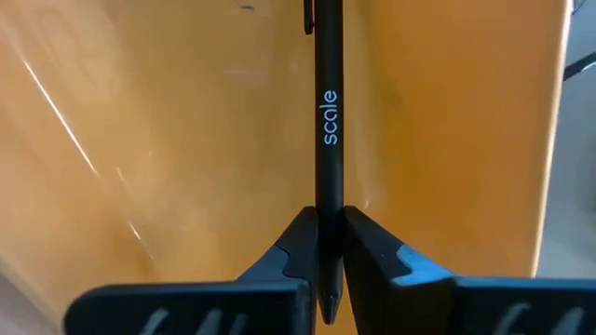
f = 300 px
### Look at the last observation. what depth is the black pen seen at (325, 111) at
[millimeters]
98 mm or so.

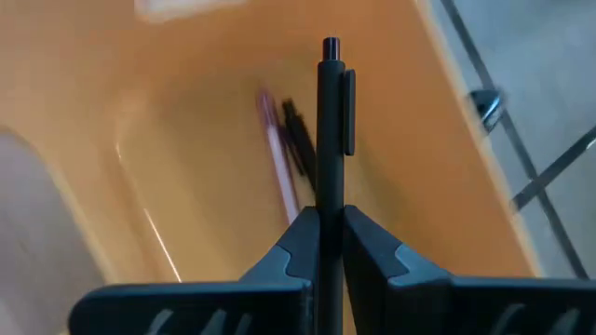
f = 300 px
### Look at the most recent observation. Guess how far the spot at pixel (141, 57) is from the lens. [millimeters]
Depth: 155 mm.

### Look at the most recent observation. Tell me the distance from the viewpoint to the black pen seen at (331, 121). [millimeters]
I'd estimate 93 mm.

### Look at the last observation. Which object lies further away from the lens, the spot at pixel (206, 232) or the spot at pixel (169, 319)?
It's the spot at pixel (206, 232).

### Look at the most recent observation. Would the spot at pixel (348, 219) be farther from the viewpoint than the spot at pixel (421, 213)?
No.

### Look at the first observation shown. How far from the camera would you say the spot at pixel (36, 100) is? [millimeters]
100 mm, roughly.

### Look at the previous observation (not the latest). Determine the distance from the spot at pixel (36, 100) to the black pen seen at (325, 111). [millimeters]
Around 96 mm, point to point.

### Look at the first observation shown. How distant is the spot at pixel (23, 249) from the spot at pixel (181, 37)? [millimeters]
Roughly 99 mm in a straight line.

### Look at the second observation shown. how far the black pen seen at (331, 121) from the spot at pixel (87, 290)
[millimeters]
Around 135 mm, point to point.

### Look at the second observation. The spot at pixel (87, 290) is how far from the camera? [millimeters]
I'd estimate 135 mm.

